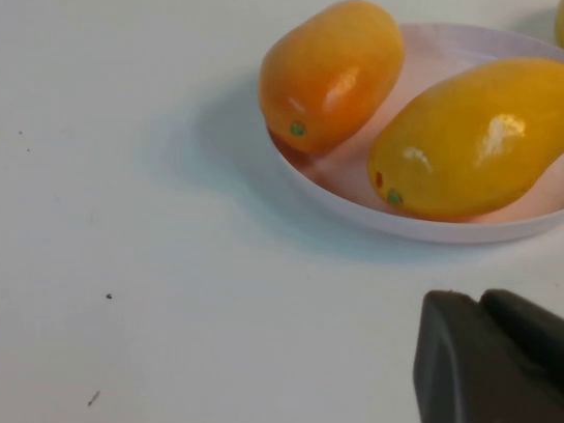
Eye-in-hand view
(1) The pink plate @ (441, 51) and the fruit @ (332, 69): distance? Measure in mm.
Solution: 131
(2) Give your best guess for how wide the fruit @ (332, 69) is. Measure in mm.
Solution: 60
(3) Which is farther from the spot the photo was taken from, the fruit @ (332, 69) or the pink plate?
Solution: pink plate
